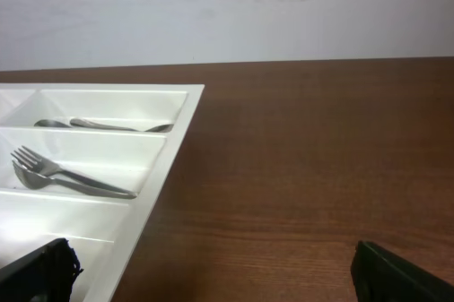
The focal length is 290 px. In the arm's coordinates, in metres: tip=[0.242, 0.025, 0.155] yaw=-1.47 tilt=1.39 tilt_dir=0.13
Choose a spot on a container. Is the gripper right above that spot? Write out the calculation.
Container: at (171, 158)
Going straight down, the gripper lands: below the image
Gap right in the image ≈ -0.060 m
Gap up in the image ≈ 0.194 m
Image right, in the arm's axes = (cos(yaw), sin(yaw)) = (cos(-1.47), sin(-1.47)) = (0.101, -0.995)
Image up, in the arm's axes = (-sin(yaw), cos(yaw)) = (0.995, 0.101)
Move = gap right × image right + gap up × image up = -0.060 × (0.101, -0.995) + 0.194 × (0.995, 0.101) = (0.187, 0.079) m
Goal = tip + move = (0.242, 0.025) + (0.187, 0.079) = (0.429, 0.104) m
Distance to move = √(0.187² + 0.079²) = 0.203 m
Lined up (within 0.02 m)? 0.203 ≥ 0.02, so no
